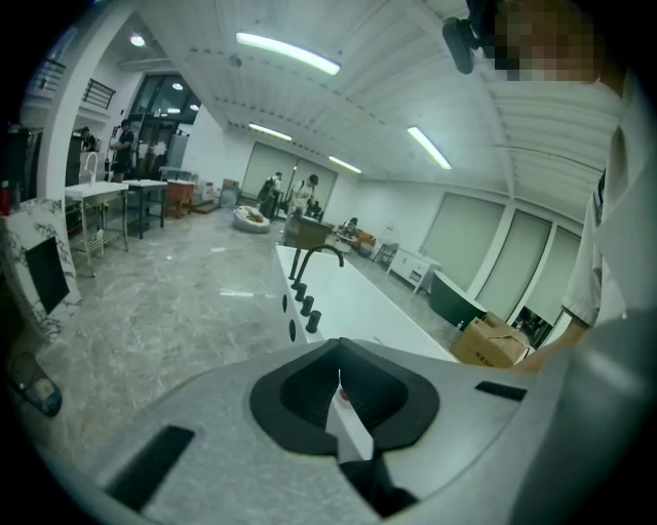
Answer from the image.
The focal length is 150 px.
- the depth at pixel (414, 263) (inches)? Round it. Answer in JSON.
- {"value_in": 128}
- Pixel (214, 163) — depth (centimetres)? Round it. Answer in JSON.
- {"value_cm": 398}
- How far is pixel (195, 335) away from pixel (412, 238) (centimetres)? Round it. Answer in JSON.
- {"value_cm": 446}
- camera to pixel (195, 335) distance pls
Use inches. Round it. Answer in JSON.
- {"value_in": 32}
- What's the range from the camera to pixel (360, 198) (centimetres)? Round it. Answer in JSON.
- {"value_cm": 556}
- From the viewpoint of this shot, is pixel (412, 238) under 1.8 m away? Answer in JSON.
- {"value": false}
